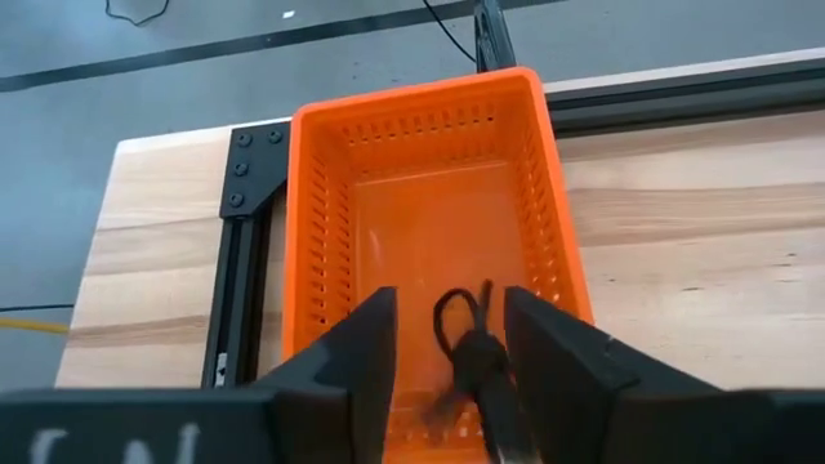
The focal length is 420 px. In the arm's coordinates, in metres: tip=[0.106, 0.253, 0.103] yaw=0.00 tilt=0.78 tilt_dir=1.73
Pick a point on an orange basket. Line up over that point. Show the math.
Orange basket: at (426, 168)
Where the gripper would land: (471, 357)
Offset right in the image ≈ -0.019 m
Offset up in the image ≈ 0.101 m
Image right, in the arm's axes = (cos(yaw), sin(yaw)) = (cos(0.00), sin(0.00)) = (1.000, 0.000)
Image up, in the arm's axes = (-sin(yaw), cos(yaw)) = (0.000, 1.000)
Move = offset right × image right + offset up × image up = -0.019 × (1.000, 0.000) + 0.101 × (0.000, 1.000) = (-0.019, 0.101) m
New position = tip + move = (0.106, 0.253) + (-0.019, 0.101) = (0.087, 0.354) m
Distance to move = √((-0.019)² + 0.101²) = 0.103 m
Already lined up (within 0.02 m)? 0.103 ≥ 0.02, so no
